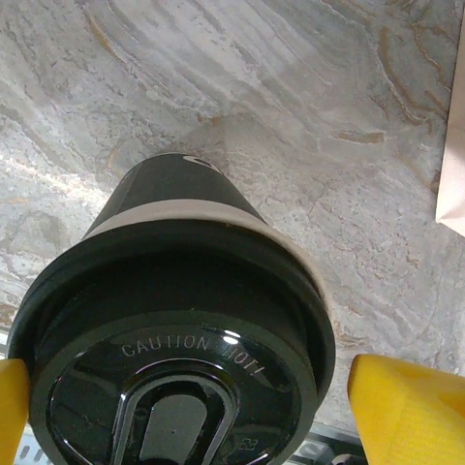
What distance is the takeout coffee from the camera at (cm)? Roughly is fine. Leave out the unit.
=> 8
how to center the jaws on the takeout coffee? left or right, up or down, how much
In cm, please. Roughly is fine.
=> left 0 and up 2
